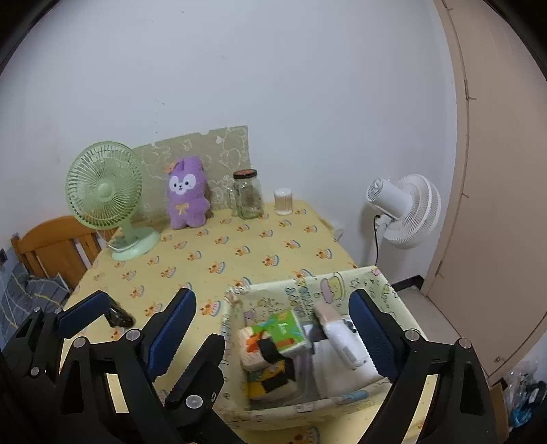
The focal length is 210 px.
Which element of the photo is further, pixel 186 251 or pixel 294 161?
pixel 294 161

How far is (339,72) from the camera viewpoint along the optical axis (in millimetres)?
556

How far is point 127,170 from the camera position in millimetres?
397

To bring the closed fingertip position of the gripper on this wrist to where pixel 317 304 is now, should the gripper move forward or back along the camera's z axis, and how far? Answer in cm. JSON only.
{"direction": "forward", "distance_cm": 10.8}

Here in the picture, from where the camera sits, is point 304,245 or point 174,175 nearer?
point 304,245

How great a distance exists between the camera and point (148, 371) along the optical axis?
5.6 cm

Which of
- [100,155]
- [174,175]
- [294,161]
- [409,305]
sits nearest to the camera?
[100,155]

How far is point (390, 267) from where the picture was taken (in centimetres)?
104.6

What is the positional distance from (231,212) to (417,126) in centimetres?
88.2

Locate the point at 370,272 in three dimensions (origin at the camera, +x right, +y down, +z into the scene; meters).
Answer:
(0.129, 0.049, 0.251)

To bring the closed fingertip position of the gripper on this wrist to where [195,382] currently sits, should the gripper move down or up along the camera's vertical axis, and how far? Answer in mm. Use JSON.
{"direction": "down", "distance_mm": 29}

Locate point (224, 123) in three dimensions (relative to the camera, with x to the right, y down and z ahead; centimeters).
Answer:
(-15.2, -35.3, 59.6)

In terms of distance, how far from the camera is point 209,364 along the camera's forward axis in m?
0.085

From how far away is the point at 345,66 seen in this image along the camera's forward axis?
544 millimetres

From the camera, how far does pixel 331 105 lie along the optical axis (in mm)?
615

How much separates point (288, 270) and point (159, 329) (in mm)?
354

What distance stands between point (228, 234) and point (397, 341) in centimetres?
53.0

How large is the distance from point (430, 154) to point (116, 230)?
1432 millimetres

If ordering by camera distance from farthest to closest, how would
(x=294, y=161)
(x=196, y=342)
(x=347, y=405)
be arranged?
(x=294, y=161)
(x=196, y=342)
(x=347, y=405)

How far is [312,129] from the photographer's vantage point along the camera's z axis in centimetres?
65.1

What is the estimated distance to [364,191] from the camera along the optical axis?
0.795 meters

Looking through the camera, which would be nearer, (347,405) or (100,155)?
(347,405)

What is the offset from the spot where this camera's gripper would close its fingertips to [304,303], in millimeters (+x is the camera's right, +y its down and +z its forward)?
(41, 52, 128)

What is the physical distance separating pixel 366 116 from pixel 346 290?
697mm

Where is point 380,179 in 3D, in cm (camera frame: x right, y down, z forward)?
(36.8, -18.6, 62.9)

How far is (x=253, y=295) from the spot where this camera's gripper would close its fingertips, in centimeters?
12.2

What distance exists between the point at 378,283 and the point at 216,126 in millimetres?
626
